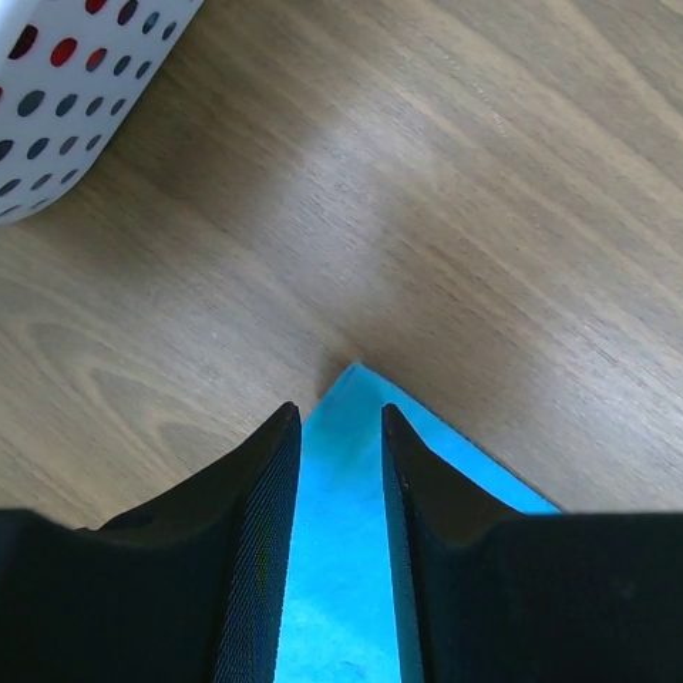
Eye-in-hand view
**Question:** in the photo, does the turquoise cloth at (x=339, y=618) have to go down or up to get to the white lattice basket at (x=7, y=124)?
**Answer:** Up

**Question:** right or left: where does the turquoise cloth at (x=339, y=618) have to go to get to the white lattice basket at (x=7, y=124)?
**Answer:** Left

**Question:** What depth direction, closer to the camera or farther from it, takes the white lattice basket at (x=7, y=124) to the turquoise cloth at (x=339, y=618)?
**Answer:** Farther

